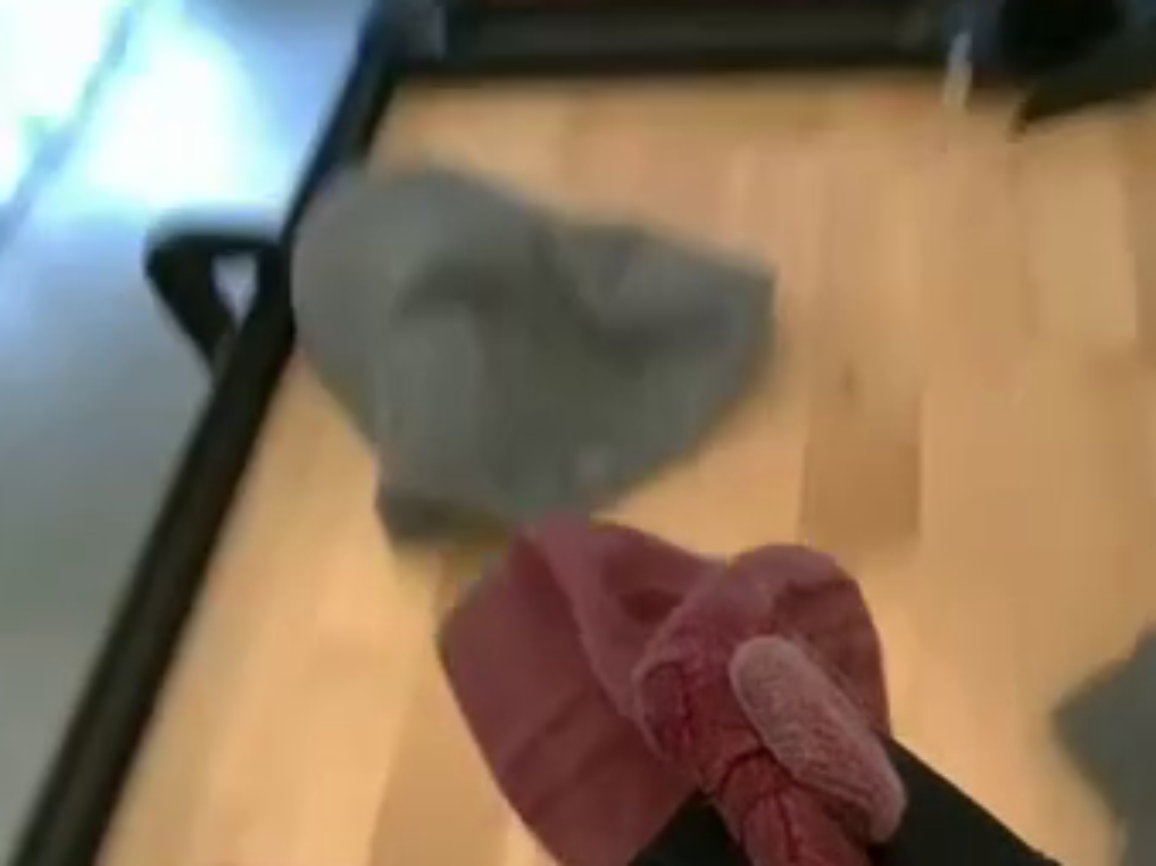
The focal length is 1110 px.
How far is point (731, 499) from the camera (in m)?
0.443
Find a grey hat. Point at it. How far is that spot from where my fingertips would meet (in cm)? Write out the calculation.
Where the fingertips would meet: at (811, 768), depth ≈ 11.0 cm
Grey hat: at (537, 342), depth ≈ 46.0 cm
Ahead = object depth - fingertip depth = 46.0 - 11.0 = 35.0 cm
Right of the fingertips ≈ -8.2 cm
Down from the fingertips ≈ -11.6 cm
Straight-line distance = √(ahead² + right² + down²) = √(35.0² + (-8.2)² + (-11.6)²) = 37.8 cm
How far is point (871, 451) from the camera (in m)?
0.449
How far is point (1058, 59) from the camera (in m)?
0.543
